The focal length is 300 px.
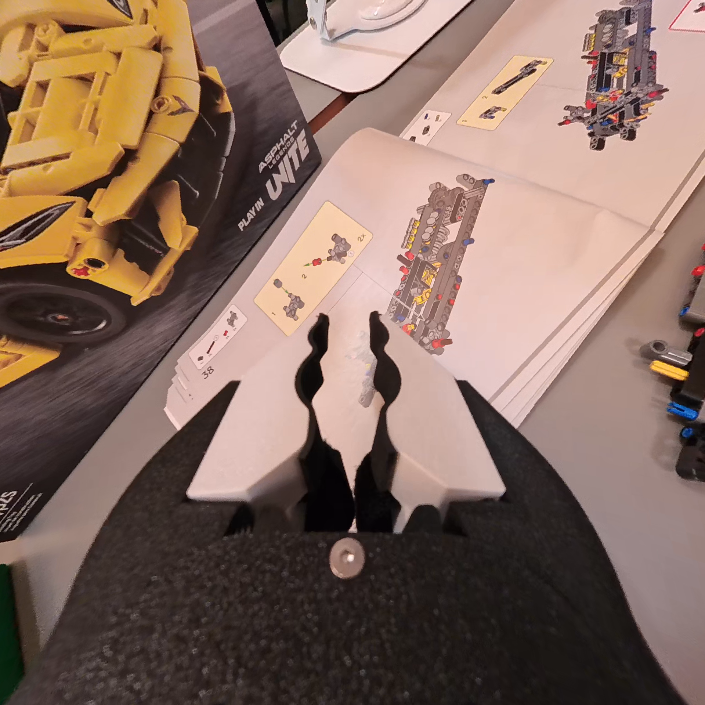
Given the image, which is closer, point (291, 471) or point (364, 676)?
point (364, 676)

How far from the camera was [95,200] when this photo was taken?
162mm

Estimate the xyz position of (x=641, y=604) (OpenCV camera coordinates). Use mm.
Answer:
(117, 102, 119)

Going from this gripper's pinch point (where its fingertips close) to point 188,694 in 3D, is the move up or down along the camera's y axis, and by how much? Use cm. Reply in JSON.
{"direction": "down", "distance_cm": 5.7}

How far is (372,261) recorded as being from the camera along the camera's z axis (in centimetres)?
20.0

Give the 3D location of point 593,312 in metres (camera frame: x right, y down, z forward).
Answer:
(0.125, -0.021, 0.153)

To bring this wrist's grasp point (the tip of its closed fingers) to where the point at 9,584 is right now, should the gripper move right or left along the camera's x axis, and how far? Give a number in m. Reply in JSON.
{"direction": "left", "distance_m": 0.237}

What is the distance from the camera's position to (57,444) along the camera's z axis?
20.6 centimetres

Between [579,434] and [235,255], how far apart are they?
259mm

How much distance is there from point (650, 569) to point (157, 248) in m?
0.31

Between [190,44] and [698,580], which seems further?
[190,44]

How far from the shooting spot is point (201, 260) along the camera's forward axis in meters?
0.22

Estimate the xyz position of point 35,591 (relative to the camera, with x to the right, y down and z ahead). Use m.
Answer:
(-0.214, 0.161, 0.200)

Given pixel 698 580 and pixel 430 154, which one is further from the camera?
pixel 430 154

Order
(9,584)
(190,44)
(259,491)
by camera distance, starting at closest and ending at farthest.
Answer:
(259,491) < (190,44) < (9,584)

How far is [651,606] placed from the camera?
0.389 ft

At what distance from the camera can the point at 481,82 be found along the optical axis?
0.787 feet

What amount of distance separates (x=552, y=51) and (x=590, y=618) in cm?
35.3

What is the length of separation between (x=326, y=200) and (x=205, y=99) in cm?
8.9

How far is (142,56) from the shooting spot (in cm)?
15.0

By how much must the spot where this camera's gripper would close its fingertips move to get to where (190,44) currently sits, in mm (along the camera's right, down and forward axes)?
(-89, -154, 9)

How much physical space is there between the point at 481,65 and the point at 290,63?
21.6cm

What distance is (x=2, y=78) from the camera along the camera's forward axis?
122 millimetres

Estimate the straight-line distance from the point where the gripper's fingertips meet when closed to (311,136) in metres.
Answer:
0.19

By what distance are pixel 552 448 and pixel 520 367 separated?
42mm

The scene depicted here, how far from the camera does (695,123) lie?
0.18m

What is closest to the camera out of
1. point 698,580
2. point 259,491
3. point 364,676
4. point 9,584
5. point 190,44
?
point 364,676
